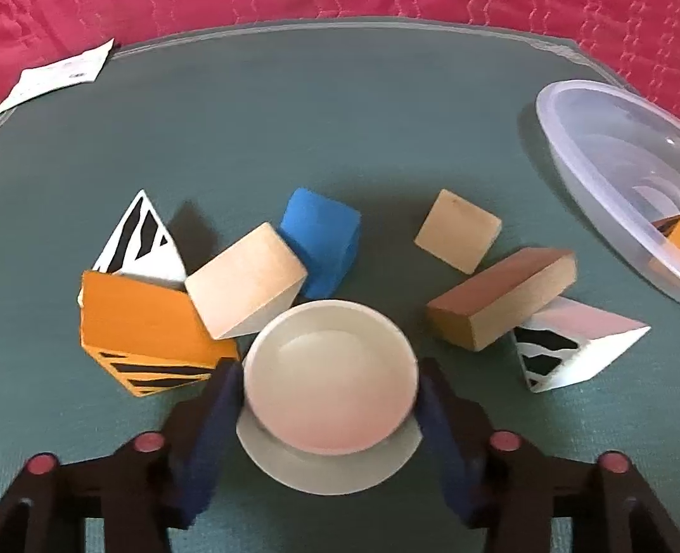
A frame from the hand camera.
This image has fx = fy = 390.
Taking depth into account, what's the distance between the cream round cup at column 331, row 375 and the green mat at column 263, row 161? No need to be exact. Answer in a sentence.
The cream round cup at column 331, row 375 and the green mat at column 263, row 161 are 14 cm apart.
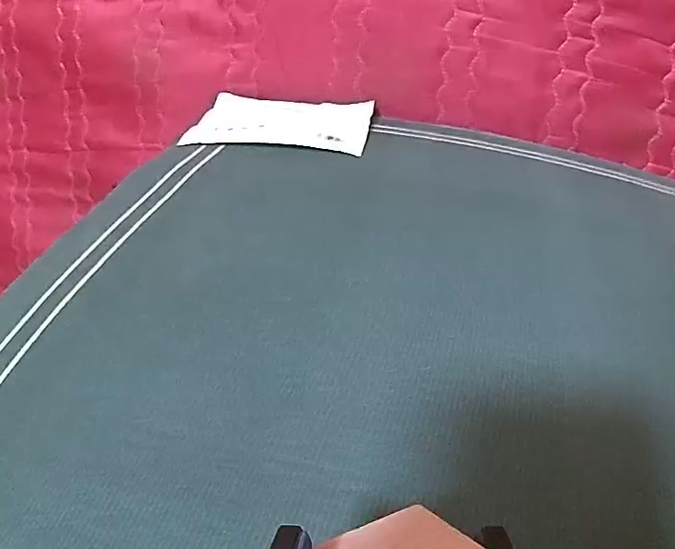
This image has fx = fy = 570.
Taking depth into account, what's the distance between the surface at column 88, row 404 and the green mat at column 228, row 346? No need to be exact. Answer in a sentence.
The surface at column 88, row 404 and the green mat at column 228, row 346 are 6 cm apart.
